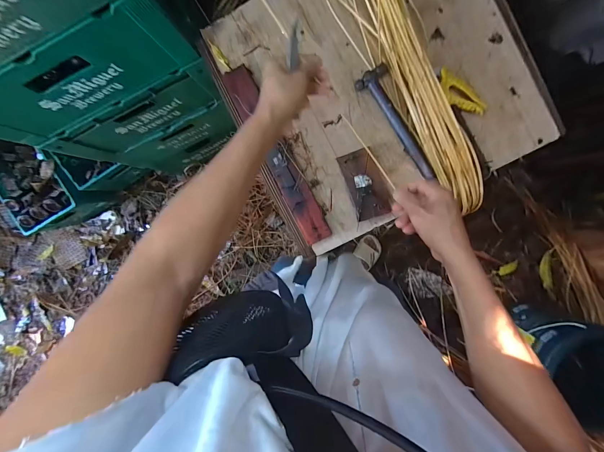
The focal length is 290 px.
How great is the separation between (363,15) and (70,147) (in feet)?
2.521

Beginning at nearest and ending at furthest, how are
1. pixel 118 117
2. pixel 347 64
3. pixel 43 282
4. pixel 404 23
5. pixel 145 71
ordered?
pixel 404 23
pixel 347 64
pixel 145 71
pixel 118 117
pixel 43 282

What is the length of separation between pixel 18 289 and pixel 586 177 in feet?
8.840

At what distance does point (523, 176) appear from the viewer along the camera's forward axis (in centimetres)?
113.0

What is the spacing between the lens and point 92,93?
0.598 metres

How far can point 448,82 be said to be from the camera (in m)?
0.482

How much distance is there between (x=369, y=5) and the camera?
47.1 centimetres

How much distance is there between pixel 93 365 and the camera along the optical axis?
199 millimetres

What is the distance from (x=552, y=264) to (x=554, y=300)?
0.147 metres

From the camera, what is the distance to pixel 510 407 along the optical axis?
292 mm

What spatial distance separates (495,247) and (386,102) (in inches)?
40.11

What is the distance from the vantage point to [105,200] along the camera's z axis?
4.397 ft

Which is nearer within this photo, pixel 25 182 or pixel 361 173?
pixel 361 173

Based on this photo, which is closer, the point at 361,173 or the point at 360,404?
the point at 360,404

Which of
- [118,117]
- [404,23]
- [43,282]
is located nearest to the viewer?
[404,23]

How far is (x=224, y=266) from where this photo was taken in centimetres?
135.9

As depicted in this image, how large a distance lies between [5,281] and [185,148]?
133.2cm

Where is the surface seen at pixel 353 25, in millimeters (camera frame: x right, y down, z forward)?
(90, -351, 499)

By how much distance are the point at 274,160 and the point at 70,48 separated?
0.391 metres

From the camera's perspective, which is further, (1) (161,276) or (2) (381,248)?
(2) (381,248)

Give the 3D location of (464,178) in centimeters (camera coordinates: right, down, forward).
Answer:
(26.6, -7.8, 46.7)

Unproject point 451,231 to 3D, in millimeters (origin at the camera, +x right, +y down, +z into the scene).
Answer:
(189, 7, 361)

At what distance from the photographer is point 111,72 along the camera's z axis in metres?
0.571
